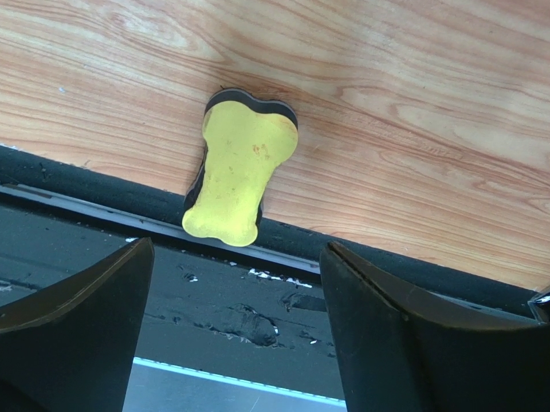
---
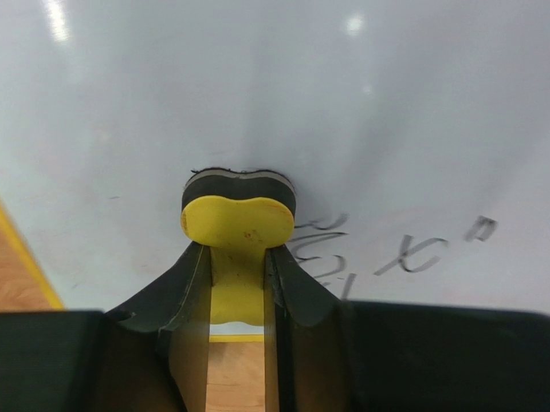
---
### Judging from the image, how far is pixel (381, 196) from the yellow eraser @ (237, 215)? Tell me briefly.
Roughly 0.070m.

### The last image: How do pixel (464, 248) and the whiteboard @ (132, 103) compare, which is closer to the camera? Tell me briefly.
The whiteboard @ (132, 103) is closer.

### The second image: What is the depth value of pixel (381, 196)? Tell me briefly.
I'd estimate 0.160m.

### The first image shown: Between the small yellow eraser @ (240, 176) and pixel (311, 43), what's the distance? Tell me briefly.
approx 0.060m

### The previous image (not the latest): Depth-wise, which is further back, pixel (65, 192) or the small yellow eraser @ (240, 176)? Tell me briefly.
Pixel (65, 192) is further.

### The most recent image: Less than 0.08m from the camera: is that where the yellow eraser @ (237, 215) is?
No.

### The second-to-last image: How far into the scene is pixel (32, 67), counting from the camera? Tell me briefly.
Its depth is about 0.144m.

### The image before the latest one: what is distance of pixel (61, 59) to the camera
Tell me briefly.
I'd say 0.142m.

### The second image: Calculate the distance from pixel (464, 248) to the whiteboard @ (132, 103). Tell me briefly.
Roughly 0.158m.

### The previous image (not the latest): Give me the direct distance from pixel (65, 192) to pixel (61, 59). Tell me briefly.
Best guess: 0.076m.

